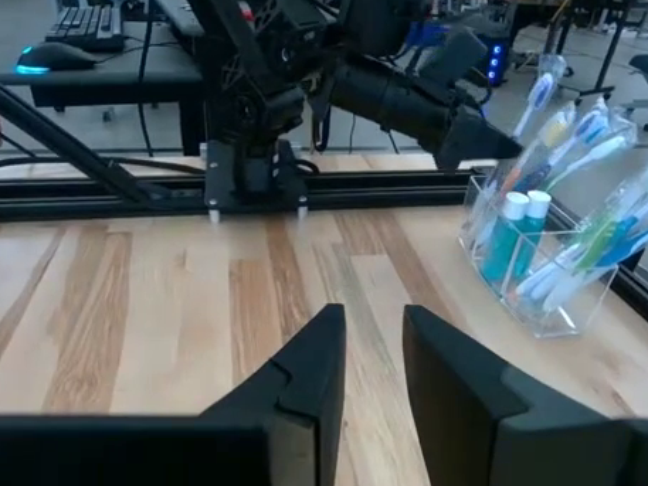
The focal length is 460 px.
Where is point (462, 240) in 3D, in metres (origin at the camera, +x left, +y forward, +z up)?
(-0.166, 0.545, 0.003)

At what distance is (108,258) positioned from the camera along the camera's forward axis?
0.481m

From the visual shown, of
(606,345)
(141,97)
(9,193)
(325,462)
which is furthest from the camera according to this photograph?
(141,97)

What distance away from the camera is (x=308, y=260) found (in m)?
0.503

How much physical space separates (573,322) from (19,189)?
0.638 metres

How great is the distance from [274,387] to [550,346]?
41.2cm

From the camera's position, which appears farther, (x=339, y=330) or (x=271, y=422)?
(x=339, y=330)

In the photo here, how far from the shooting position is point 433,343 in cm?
8.2

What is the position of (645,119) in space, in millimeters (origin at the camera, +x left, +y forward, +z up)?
(-2812, 3936, 1077)

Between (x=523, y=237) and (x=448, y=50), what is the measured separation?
0.187 metres

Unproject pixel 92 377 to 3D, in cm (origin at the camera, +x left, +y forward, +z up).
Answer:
(17.6, 35.2, -10.3)

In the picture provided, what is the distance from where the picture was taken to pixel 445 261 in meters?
0.517

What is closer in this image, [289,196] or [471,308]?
[471,308]

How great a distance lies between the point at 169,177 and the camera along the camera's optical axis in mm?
605

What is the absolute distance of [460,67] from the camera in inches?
16.41

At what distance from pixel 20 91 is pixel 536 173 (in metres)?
0.835

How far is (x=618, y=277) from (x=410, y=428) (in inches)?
12.28

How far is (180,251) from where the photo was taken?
0.501 m

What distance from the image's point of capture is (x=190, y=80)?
87.1 centimetres

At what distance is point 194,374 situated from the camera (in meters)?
0.361

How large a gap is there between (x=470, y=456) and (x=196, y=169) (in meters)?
0.634

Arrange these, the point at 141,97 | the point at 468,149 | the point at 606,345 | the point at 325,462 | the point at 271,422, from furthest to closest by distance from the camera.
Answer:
the point at 141,97 > the point at 606,345 > the point at 468,149 > the point at 325,462 > the point at 271,422

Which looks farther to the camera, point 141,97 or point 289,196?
point 141,97
